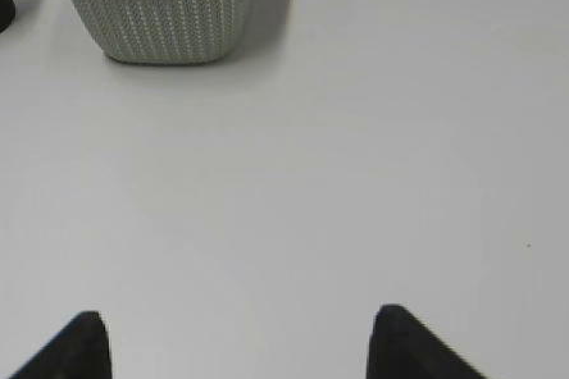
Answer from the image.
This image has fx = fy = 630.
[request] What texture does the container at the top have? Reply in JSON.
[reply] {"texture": "woven"}
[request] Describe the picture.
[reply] A mostly bare, pale grey surface with part of a grey-green woven basket at the top edge, a bit of something dark in the top left corner, and two dark gripper fingers at the bottom.
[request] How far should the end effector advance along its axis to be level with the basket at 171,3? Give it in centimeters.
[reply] 40
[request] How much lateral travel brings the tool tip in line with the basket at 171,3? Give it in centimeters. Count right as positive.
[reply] -4
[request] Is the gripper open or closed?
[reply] The gripper is open.
